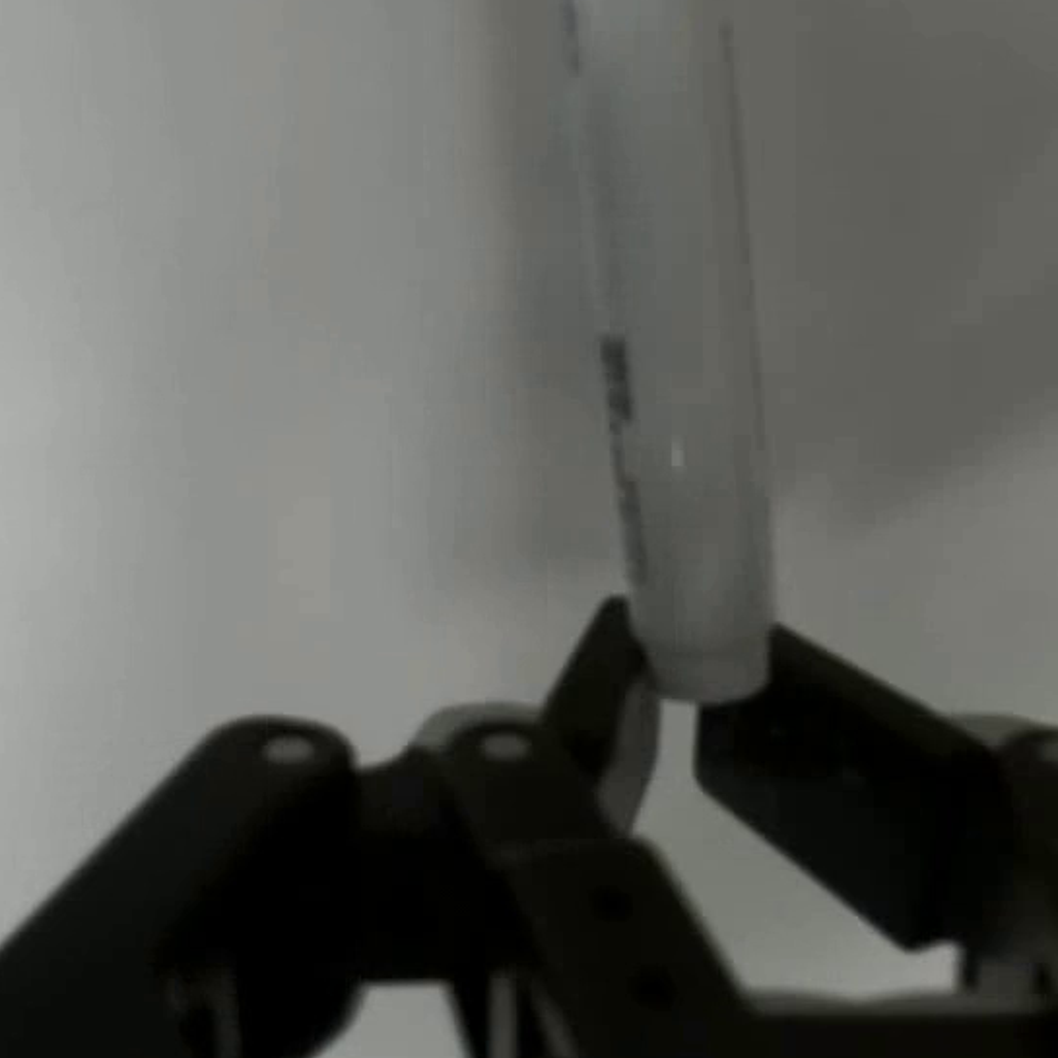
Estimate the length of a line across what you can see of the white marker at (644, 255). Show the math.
Real span: about 1.6 cm
Edges: (589, 261), (748, 246)
Span in pixels = sqrt((748 - 589)^2 + (261 - 246)^2) = 160 px
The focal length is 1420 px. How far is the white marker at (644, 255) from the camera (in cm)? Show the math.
Depth = focal length * real span / span in pixels = 1420 * 1.6 / 160 = 14.2 cm
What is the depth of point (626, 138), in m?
0.137
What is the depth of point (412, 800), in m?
0.125
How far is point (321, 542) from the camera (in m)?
0.192
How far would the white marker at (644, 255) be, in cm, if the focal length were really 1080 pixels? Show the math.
Depth = focal length * real span / span in pixels = 1080 * 1.6 / 160 = 10.8 cm
